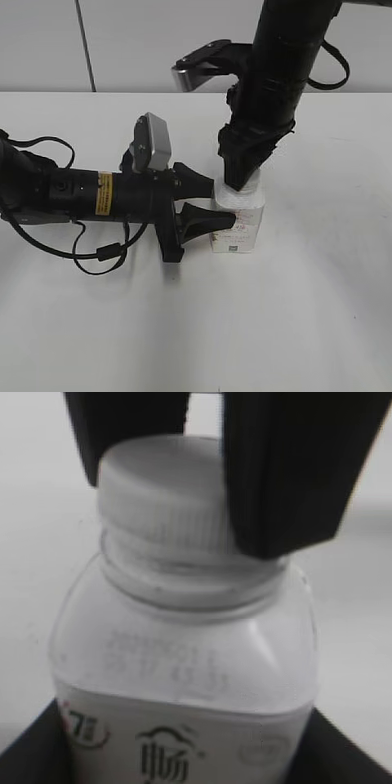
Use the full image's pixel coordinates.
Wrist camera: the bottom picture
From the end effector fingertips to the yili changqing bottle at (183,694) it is 1.4 in.
